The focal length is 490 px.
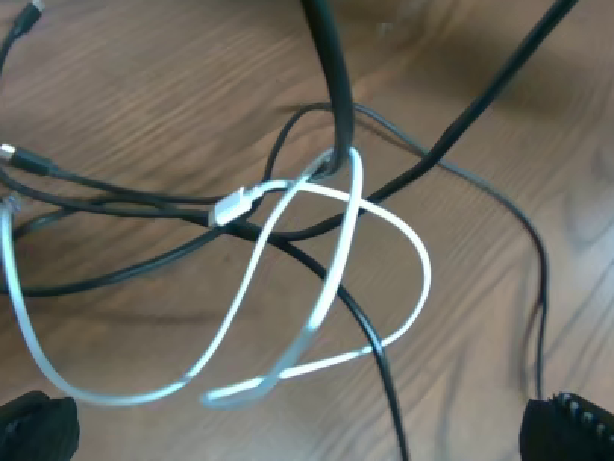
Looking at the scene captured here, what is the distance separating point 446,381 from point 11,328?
0.900ft

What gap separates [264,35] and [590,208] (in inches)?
12.85

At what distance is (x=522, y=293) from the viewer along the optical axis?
1.264ft

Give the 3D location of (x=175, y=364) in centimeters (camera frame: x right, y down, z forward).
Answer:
(-7.8, 8.0, 28.9)

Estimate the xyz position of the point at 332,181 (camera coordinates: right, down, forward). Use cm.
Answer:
(1.9, -3.7, 37.5)

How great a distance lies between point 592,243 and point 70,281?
41.5 centimetres

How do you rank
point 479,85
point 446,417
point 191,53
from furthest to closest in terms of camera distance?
point 479,85, point 191,53, point 446,417

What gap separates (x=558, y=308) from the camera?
0.39 meters

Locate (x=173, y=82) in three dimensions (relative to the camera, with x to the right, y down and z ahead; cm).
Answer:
(-9.9, -10.9, 36.7)

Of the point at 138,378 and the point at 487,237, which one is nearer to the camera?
the point at 138,378

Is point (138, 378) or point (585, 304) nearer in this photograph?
point (138, 378)

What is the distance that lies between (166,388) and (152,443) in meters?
0.03

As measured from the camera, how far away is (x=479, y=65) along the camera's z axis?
1.564 ft

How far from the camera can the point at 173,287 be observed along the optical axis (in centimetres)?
30.7

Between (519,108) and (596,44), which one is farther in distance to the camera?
(596,44)

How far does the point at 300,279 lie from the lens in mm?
334

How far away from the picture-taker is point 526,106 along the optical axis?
475mm

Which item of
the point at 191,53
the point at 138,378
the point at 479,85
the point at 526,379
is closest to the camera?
the point at 138,378

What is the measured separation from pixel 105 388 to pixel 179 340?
0.05 metres

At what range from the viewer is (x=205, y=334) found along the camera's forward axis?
0.987ft

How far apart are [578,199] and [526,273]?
4.20 inches

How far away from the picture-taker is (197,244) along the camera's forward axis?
1.054ft

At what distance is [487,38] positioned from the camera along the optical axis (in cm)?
49.6
